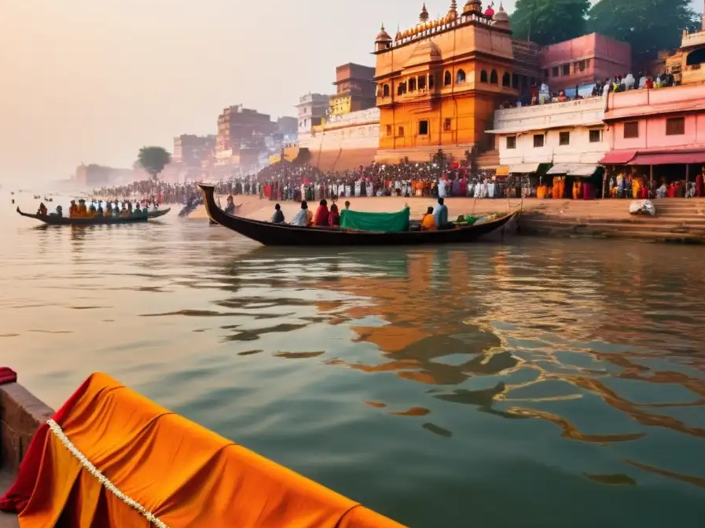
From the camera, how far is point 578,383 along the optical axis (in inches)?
222

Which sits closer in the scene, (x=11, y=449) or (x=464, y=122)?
(x=11, y=449)

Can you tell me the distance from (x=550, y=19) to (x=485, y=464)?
47460mm

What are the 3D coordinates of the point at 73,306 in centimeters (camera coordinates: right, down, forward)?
(-451, 68, 974)

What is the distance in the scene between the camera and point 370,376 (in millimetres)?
5896

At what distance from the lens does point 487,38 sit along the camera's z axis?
36.2m

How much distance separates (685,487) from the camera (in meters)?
3.74

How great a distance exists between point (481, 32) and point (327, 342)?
33124mm

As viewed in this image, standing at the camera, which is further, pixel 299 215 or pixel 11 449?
pixel 299 215

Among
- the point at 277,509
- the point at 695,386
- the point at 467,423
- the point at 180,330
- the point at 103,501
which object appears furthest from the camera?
the point at 180,330

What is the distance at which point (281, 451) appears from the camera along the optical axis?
13.8 feet

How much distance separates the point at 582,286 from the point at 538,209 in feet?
46.0

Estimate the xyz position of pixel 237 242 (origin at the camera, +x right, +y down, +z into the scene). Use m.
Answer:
(-4.48, -0.84, 23.61)

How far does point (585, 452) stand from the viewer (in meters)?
4.21

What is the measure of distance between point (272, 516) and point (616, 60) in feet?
144

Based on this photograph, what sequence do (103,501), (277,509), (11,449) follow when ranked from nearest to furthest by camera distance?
(277,509)
(103,501)
(11,449)

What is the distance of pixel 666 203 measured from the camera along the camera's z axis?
22.2m

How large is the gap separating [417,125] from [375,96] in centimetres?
2284

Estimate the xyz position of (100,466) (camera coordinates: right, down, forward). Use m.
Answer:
(-1.26, 1.02, 3.02)

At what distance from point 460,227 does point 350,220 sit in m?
3.83

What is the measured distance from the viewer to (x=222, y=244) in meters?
22.4

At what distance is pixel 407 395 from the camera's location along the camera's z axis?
537cm

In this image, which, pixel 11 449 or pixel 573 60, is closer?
pixel 11 449
